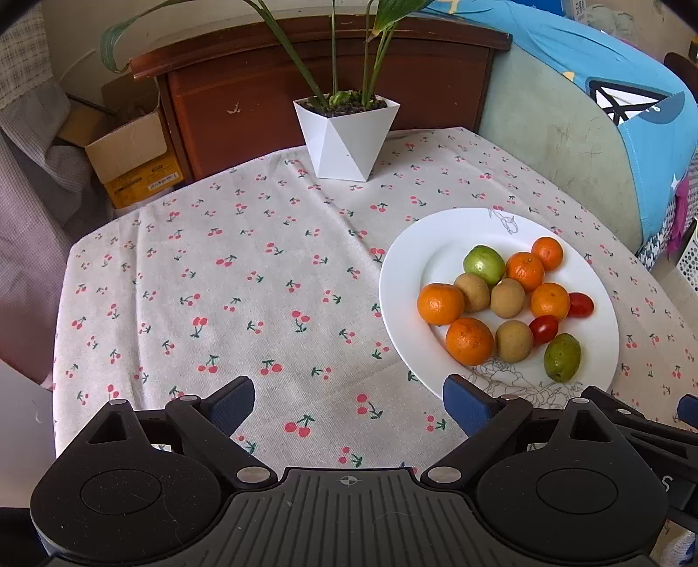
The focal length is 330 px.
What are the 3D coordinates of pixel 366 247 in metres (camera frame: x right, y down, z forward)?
(0.013, -0.045, 0.270)

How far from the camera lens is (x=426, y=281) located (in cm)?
24.3

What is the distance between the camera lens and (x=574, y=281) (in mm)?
239

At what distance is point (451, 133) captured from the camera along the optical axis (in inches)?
16.65

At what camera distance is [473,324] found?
19.0 centimetres

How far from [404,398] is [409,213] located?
0.19 metres

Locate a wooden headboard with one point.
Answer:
[306,87]

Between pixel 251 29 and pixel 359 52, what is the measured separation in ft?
0.43

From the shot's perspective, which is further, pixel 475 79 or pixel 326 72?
pixel 475 79

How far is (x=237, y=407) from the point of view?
0.389 feet

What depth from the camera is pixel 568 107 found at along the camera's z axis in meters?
0.30

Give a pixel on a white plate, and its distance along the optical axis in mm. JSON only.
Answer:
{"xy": [419, 244], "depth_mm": 259}

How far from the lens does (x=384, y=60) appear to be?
31.7cm

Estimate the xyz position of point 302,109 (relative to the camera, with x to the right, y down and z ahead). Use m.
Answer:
(-0.049, -0.197, 0.291)

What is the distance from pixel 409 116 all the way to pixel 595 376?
1.296 feet

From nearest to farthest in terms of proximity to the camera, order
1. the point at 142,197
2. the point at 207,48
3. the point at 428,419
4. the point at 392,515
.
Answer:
1. the point at 392,515
2. the point at 428,419
3. the point at 207,48
4. the point at 142,197

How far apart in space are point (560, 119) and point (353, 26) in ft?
0.98

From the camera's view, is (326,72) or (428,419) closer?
(428,419)

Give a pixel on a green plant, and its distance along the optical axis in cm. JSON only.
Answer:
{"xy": [347, 138], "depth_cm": 28.7}

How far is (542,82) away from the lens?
321 millimetres

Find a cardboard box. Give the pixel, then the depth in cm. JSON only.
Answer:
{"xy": [131, 153], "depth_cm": 36.1}
